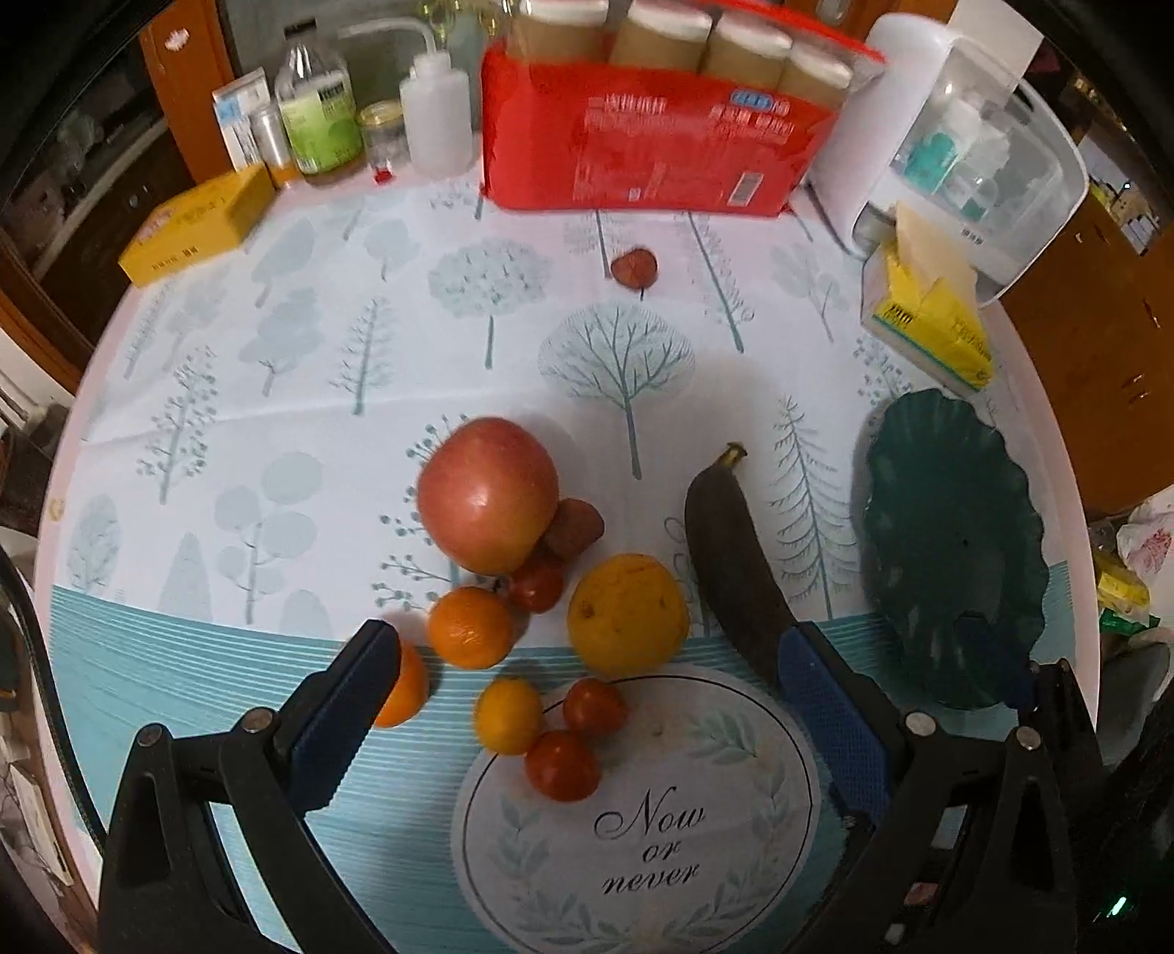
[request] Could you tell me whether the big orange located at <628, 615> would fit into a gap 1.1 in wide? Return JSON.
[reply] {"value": false}
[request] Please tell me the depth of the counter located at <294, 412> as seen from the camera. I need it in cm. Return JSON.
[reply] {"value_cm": 24.2}
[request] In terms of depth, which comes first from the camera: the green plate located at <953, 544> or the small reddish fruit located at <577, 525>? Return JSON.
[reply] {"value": "small reddish fruit"}
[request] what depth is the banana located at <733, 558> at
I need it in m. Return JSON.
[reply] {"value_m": 0.210}
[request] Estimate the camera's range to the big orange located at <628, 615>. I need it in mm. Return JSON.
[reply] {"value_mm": 178}
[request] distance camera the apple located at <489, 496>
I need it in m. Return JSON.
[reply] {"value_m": 0.175}
